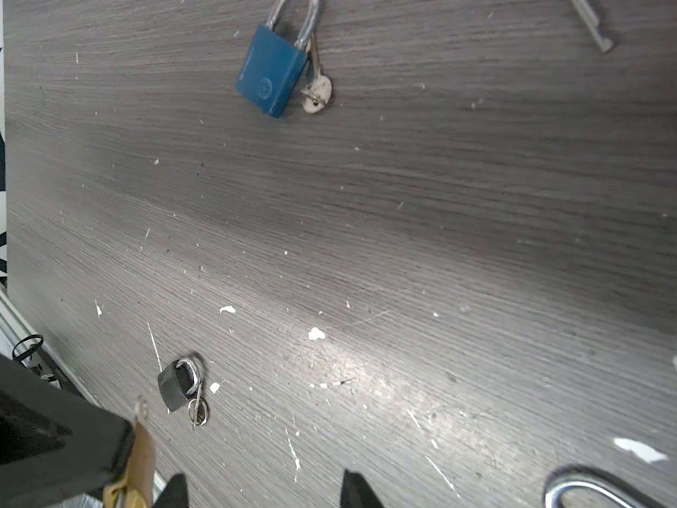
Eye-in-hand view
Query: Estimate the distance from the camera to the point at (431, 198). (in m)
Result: ~0.181 m.
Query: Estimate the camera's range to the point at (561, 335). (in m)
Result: ~0.159 m.
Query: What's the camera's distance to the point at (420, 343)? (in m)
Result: ~0.185 m.
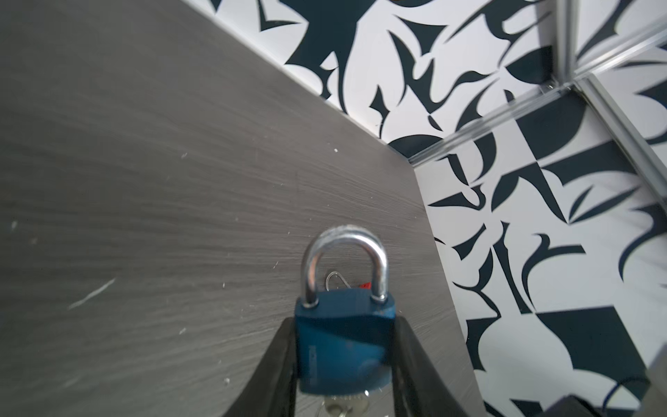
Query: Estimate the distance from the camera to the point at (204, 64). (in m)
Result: ~0.290 m.
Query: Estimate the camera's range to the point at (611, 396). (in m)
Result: ~0.454 m.
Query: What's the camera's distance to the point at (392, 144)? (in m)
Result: ~0.732 m.
